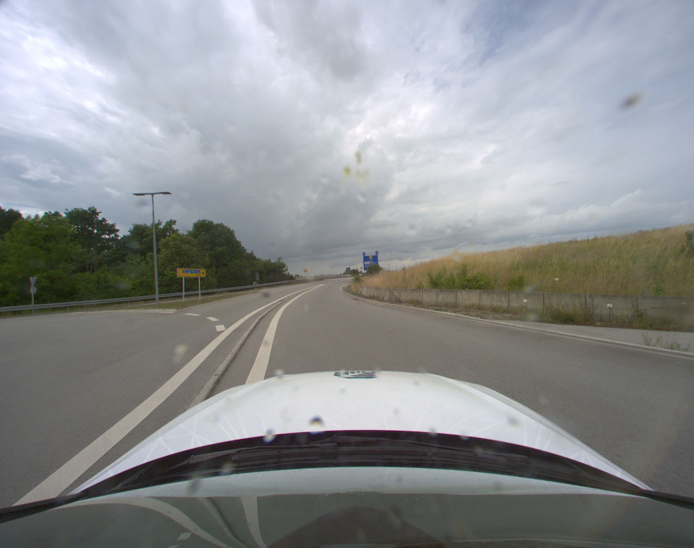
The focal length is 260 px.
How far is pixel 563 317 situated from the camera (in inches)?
283

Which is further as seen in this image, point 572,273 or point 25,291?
point 25,291

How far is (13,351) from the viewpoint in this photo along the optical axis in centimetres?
638

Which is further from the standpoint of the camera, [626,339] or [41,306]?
[41,306]

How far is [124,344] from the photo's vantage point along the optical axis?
6725mm

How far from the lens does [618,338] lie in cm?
525

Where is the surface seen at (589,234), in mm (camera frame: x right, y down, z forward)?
(14861, -2360, 16245)

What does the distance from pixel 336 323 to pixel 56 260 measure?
100 feet

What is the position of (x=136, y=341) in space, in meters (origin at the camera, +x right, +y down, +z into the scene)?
(-5.78, 1.83, 6.98)

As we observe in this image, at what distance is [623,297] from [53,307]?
113 feet

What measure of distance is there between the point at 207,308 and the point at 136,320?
4893 millimetres

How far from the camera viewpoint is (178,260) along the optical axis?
33012mm

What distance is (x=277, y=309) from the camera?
13.7m

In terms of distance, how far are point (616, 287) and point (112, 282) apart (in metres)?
40.5

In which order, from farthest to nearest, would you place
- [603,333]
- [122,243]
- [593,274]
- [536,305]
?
[122,243] > [593,274] > [536,305] > [603,333]

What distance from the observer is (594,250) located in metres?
12.3

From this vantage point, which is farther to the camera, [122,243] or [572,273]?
[122,243]

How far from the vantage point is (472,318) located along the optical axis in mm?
8298

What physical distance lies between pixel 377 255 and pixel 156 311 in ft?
163

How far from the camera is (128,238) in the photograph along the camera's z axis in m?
41.6

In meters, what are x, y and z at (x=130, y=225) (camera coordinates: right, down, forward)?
(-35.48, -7.36, 41.70)

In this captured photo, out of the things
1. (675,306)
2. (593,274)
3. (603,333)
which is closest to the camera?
(603,333)

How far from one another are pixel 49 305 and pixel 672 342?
3886cm
